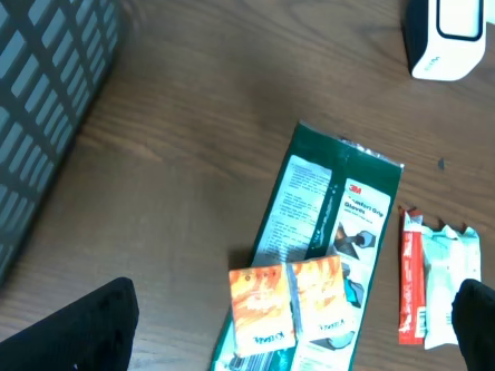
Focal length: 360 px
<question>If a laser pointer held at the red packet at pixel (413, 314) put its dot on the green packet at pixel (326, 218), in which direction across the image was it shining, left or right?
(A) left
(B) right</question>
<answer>A</answer>
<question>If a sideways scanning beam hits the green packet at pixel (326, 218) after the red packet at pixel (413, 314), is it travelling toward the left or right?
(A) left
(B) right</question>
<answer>A</answer>
